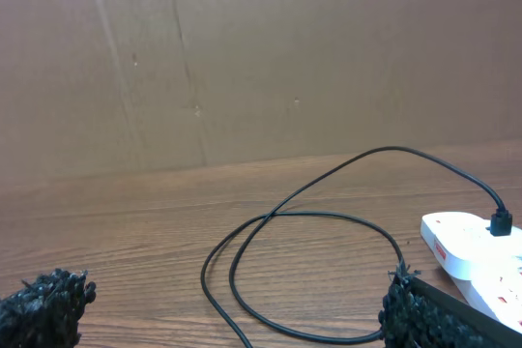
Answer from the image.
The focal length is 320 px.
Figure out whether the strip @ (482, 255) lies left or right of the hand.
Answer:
right
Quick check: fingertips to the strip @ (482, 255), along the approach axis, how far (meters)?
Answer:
~0.142 m
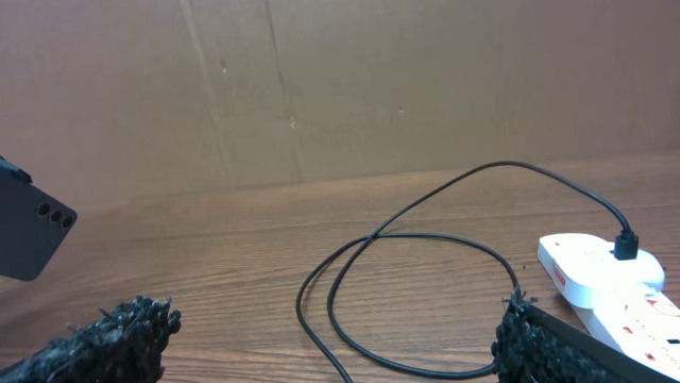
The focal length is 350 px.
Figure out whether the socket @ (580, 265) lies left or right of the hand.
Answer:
right
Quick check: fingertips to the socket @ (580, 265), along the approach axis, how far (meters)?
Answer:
~0.160 m
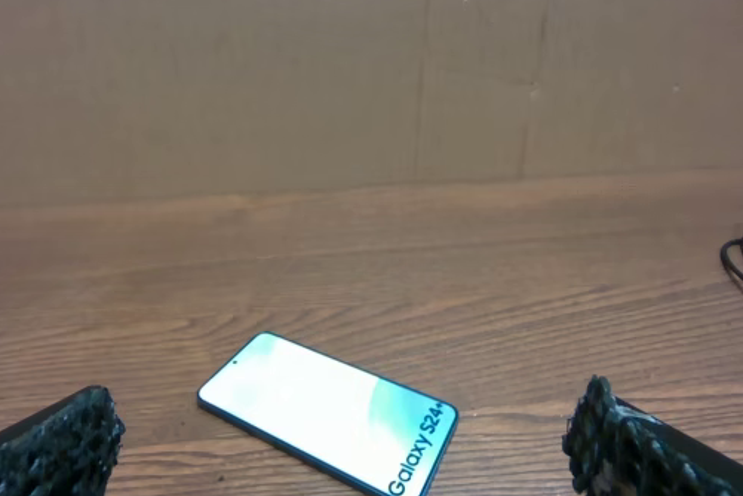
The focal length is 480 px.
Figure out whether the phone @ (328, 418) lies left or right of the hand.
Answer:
left
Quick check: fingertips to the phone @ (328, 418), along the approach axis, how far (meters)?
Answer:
~0.147 m
